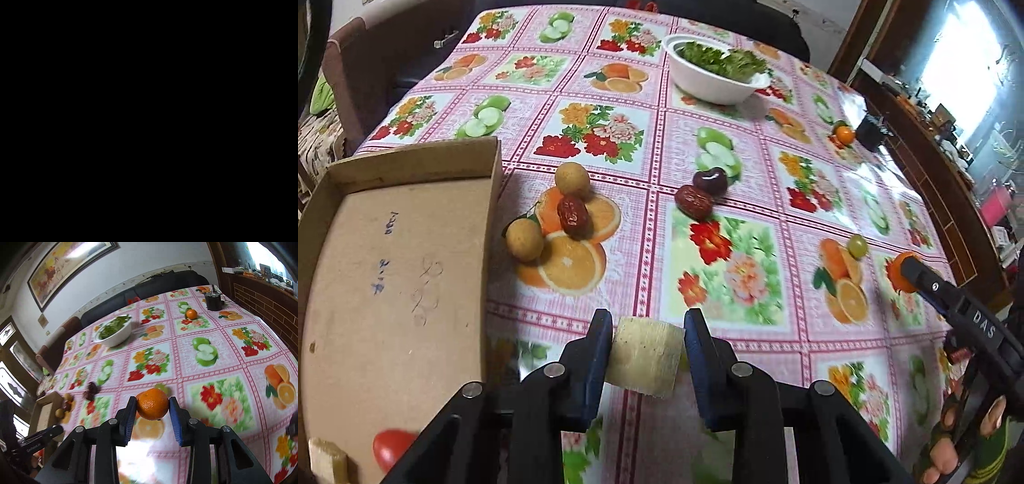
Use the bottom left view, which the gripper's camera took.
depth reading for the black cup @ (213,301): 28 centimetres
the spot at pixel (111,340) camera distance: 31 centimetres
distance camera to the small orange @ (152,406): 11 centimetres
